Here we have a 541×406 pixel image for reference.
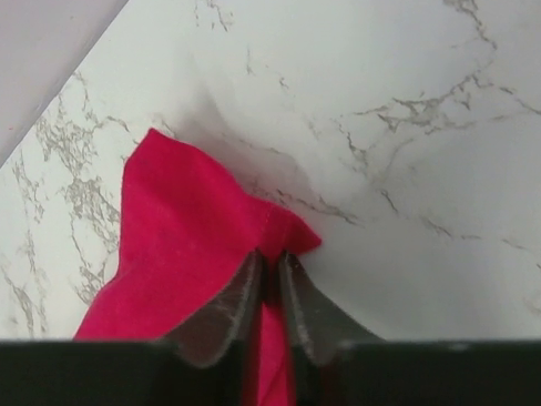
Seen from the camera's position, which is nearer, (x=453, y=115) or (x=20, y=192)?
(x=453, y=115)

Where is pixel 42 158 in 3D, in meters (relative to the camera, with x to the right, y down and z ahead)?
(-0.128, -0.025, 0.244)

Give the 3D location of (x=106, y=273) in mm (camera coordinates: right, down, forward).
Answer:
(-82, 35, 217)

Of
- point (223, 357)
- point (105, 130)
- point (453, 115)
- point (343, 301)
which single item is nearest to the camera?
point (223, 357)

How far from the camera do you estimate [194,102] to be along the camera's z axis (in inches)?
6.87

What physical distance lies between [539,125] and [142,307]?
15.8 cm

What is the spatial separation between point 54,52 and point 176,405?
0.206 m

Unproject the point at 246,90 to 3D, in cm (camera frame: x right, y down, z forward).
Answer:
(-0.9, -4.1, 15.9)

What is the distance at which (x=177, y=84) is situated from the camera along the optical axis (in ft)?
0.587

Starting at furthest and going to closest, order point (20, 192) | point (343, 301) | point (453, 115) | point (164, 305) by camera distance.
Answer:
point (20, 192)
point (164, 305)
point (343, 301)
point (453, 115)

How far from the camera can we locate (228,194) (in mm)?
159

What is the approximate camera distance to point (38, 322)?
0.262 metres

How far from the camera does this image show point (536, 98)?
0.108 meters

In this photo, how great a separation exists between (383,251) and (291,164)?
0.141ft

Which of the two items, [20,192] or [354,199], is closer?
[354,199]

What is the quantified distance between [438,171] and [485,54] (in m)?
0.033

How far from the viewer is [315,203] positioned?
0.147m

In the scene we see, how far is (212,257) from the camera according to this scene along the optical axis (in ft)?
0.550

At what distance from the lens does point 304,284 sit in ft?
0.365

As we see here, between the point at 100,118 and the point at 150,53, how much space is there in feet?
0.148

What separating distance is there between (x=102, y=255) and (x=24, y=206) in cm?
7.8

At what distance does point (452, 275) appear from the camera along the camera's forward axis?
12.3 cm

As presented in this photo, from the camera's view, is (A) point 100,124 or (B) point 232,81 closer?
(B) point 232,81
